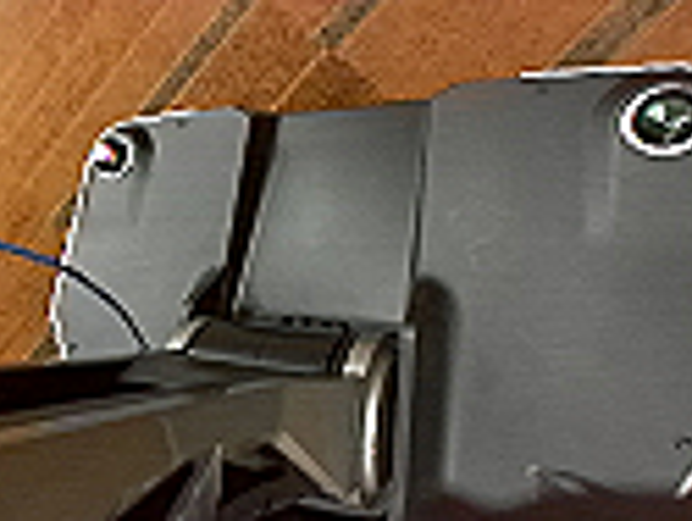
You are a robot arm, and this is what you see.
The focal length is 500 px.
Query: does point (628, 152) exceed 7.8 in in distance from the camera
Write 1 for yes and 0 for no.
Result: 1
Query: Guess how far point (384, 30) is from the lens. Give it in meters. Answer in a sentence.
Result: Point (384, 30) appears at a camera distance of 0.77 m.
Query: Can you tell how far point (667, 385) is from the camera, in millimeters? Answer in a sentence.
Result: The z-distance from the camera to point (667, 385) is 366 mm.
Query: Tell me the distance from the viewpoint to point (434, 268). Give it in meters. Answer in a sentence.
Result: In this image, the depth of point (434, 268) is roughly 0.41 m.
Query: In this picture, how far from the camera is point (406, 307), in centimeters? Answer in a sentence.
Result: From where the picture was taken, point (406, 307) is about 43 cm away.
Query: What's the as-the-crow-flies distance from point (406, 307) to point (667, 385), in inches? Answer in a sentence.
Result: Taking depth into account, point (406, 307) and point (667, 385) are 7 in apart.
